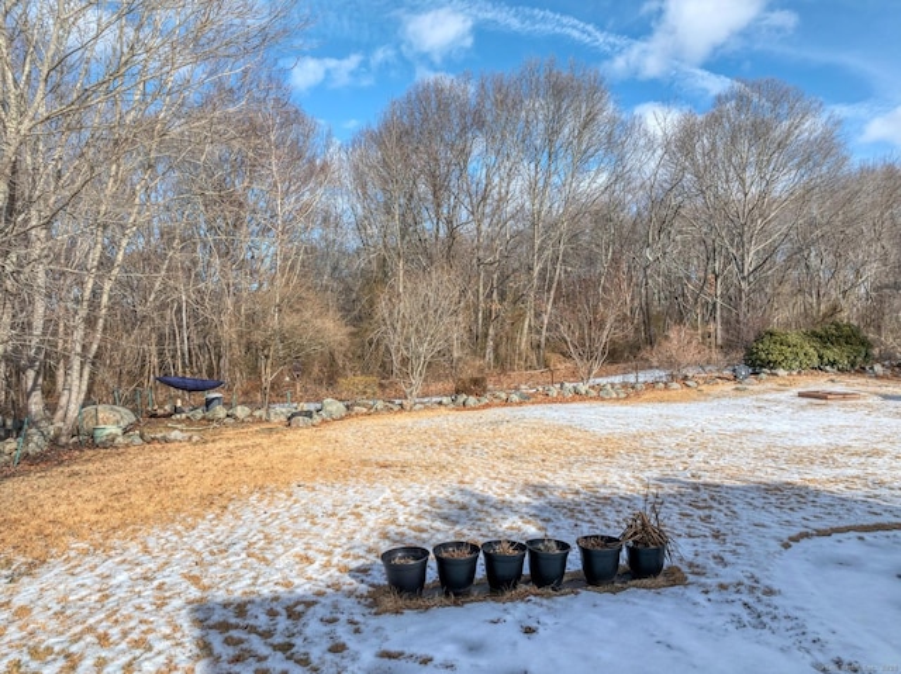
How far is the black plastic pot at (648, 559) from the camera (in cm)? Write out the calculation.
Endpoints: (627, 561), (664, 561)
True span ≈ 27.7 cm
Span in pixels = 664 - 627 = 37 px
Focal length ≈ 560 px
Depth = focal length · true span / span in pixels = 560 · 27.7 / 37 = 419.2 cm
